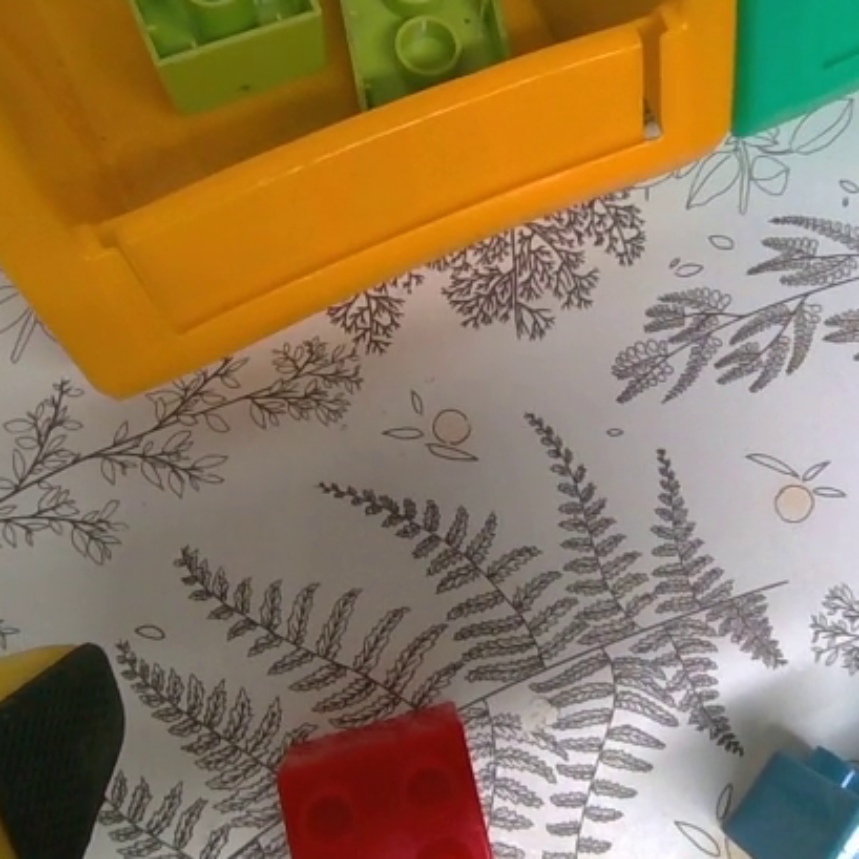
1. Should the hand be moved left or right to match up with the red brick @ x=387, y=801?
left
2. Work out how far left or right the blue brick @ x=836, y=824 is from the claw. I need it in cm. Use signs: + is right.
5.4
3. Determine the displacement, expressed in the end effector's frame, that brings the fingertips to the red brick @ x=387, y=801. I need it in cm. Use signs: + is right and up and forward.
(-2.0, -4.7, 1.9)
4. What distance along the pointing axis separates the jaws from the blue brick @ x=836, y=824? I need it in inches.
0.7
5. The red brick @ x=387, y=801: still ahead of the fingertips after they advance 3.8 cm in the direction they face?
No.
